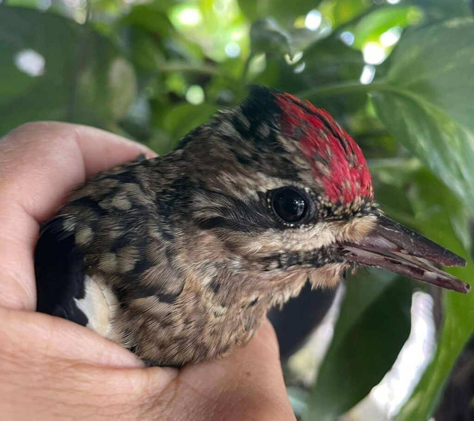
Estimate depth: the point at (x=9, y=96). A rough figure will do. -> 152 millimeters
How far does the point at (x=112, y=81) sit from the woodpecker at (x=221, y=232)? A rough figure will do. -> 65 millimeters
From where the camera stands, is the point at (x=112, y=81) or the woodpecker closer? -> the woodpecker
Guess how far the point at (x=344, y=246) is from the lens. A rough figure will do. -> 114 millimeters
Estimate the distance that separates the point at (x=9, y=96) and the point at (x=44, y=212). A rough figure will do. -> 44 millimeters
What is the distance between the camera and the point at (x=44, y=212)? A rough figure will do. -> 122 millimeters
